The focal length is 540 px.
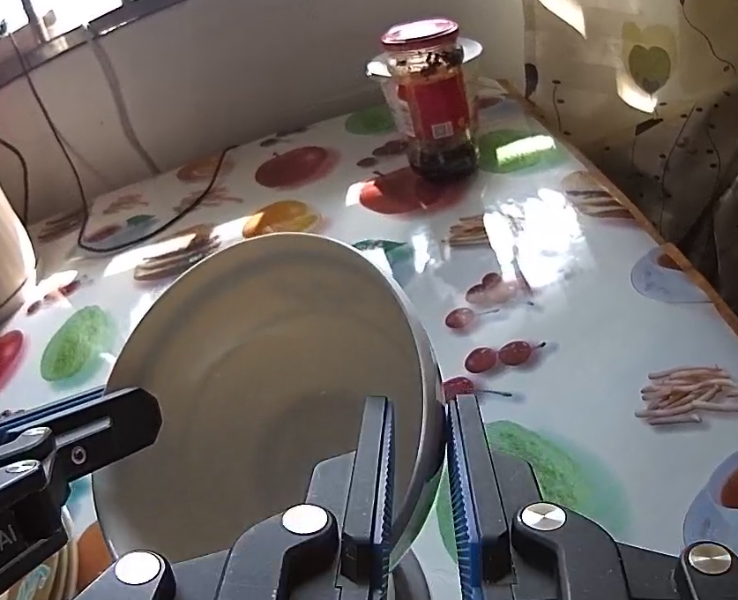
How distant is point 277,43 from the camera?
614mm

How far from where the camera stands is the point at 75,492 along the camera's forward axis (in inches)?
12.07

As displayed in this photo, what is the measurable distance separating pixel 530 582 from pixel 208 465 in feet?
0.38

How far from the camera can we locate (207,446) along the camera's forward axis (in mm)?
159

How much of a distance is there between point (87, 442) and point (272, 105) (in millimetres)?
606

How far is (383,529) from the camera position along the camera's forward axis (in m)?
0.08

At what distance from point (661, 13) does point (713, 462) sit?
0.41 metres

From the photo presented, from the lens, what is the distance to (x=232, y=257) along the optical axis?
0.514ft

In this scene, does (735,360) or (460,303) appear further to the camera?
(460,303)

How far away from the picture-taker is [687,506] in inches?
8.22

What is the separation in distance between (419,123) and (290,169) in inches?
7.14

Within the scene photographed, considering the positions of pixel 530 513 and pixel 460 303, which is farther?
pixel 460 303

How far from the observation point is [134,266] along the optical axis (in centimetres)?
50.0

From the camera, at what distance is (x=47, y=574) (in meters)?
0.23

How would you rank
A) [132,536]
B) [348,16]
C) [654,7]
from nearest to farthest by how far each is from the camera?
[132,536] < [654,7] < [348,16]

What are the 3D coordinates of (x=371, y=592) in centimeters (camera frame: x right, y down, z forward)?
(0.0, 4.2, 6.9)

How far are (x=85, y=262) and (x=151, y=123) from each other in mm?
229

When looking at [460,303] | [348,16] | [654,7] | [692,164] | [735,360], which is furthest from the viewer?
[348,16]

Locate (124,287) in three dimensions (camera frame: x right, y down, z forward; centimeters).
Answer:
(-23.1, -1.0, 47.6)

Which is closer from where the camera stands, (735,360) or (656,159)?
(735,360)

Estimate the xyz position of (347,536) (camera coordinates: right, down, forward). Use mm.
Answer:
(-4, 36, 76)

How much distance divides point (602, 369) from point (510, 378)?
53 millimetres

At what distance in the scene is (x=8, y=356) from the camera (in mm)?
443
